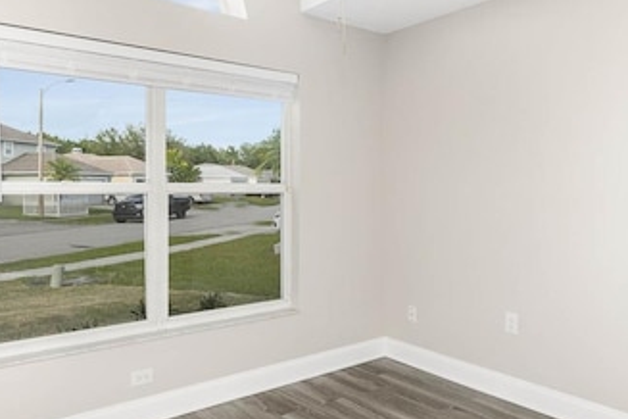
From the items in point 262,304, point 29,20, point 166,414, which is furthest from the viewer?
point 262,304

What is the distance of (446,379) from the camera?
354cm

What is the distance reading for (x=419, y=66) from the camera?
3692 millimetres

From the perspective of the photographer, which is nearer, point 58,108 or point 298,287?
point 58,108

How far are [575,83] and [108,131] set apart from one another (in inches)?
103

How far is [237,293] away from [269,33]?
173 cm

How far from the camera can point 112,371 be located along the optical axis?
8.91ft

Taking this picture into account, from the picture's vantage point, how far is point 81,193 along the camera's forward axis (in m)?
2.64

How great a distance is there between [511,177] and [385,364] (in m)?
1.65

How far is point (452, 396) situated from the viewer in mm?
3261

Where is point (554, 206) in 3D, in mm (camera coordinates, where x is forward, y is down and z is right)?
(3002, -23, 1391)

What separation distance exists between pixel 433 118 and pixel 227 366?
218 centimetres

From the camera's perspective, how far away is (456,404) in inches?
124

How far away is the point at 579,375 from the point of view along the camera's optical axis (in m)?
2.92

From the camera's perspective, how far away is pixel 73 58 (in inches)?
99.2

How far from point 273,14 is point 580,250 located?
2.35 metres

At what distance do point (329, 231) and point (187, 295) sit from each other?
43.8 inches

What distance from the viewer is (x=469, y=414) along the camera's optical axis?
9.92 feet

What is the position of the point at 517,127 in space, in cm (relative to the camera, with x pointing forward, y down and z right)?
(314, -51, 124)

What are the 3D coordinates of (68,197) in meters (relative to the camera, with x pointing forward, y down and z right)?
(2.63, -0.07, -1.31)

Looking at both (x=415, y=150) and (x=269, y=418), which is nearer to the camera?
(x=269, y=418)

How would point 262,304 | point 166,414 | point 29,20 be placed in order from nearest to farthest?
point 29,20
point 166,414
point 262,304

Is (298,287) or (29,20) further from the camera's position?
(298,287)
